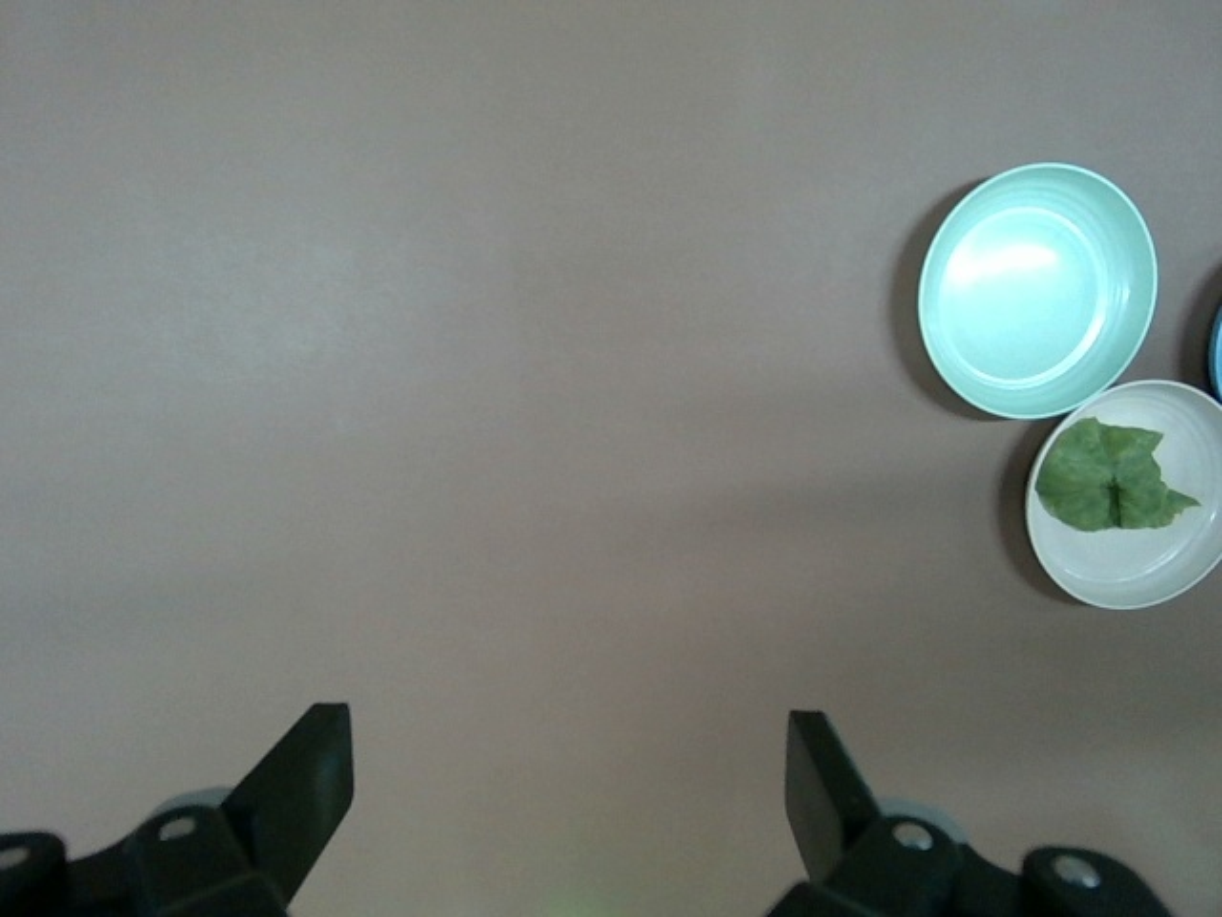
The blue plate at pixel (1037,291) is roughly 0.19 metres across.
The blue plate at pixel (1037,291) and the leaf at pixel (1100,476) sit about 0.16 metres from each other.
